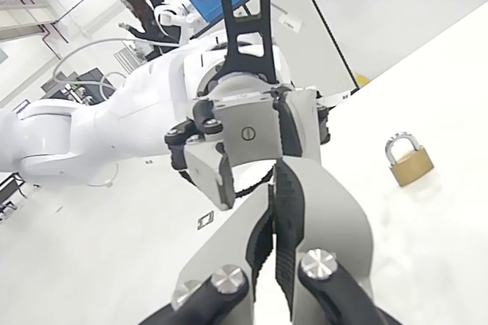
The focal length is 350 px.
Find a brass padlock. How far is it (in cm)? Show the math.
Position in the image: (415, 163)
Opposite edges: (390, 165), (423, 148)
Span in the image = sqrt((423 - 390)**2 + (165 - 148)**2) = 37 px
Real span ~ 4.0 cm
Depth = focal length * real span / span in the image = 350 * 4.0 / 37 = 37.8 cm
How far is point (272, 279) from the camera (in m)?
0.435
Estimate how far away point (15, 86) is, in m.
6.101
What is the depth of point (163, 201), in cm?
310.9
